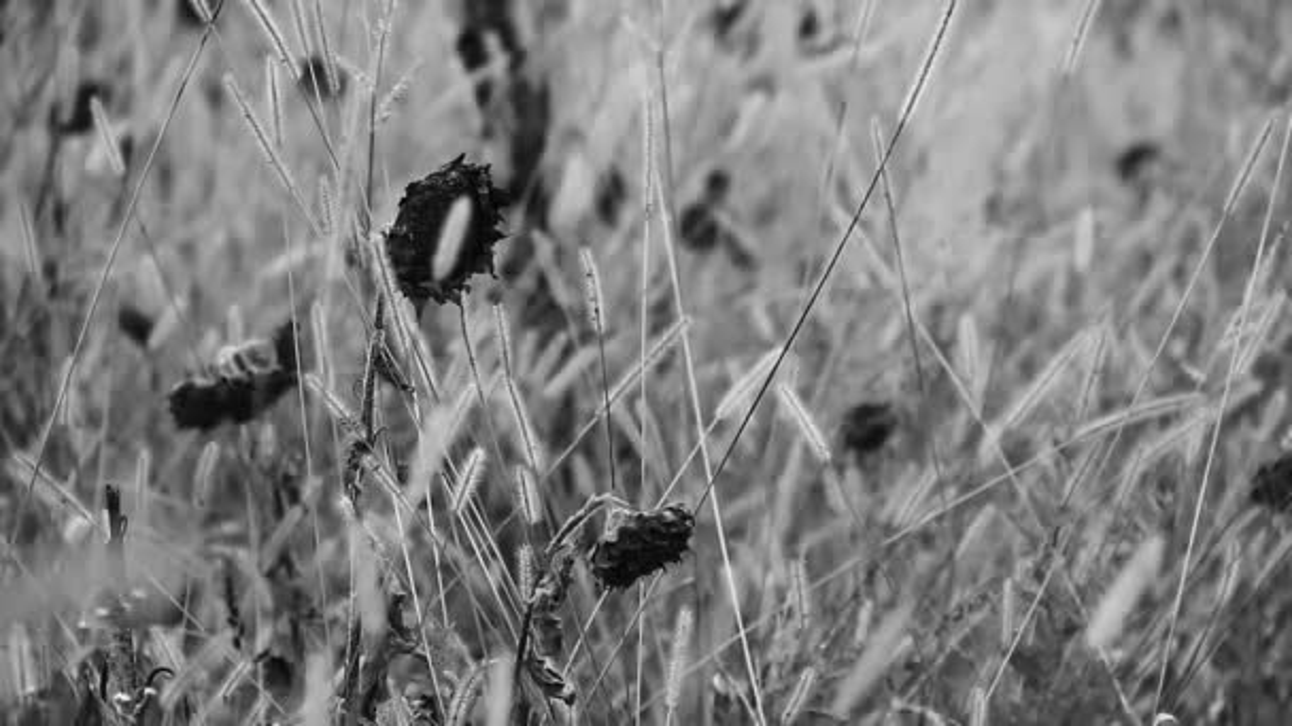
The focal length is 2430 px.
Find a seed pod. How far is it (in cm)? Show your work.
Pixel: (428, 228)
Edge pixels: (413, 302), (474, 164)
Span in the image = sqrt((474 - 413)^2 + (302 - 164)^2) = 151 px
Real span: about 12.5 cm
Depth = focal length * real span / span in the image = 2430 * 12.5 / 151 = 201.2 cm
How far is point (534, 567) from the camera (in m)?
2.03
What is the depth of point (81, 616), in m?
2.27
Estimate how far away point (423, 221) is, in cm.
200.4
